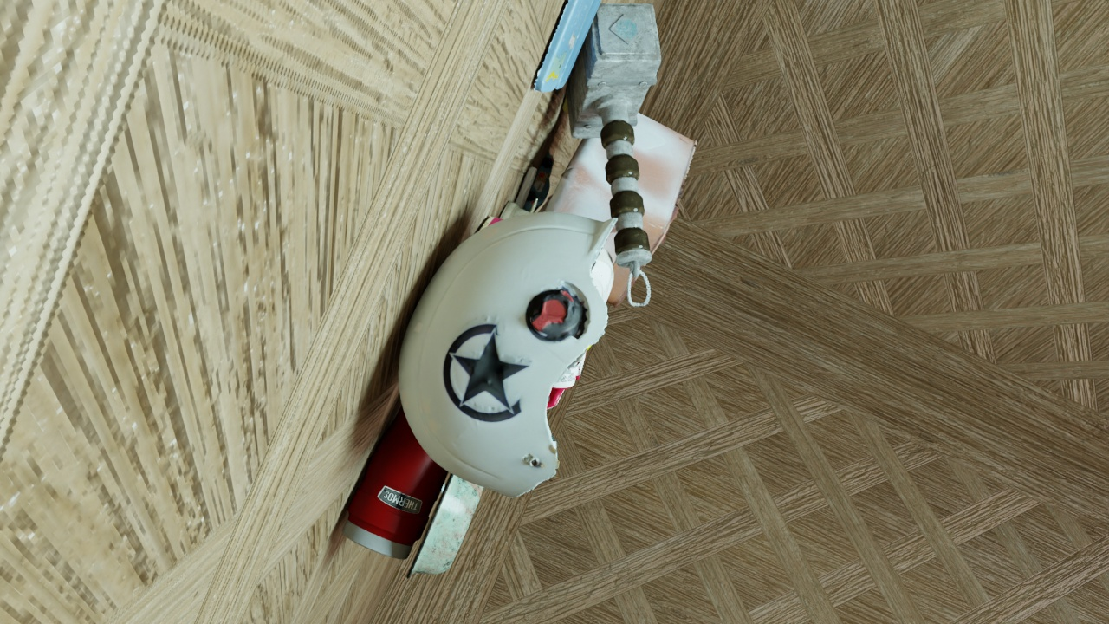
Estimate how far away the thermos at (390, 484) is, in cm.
88.2
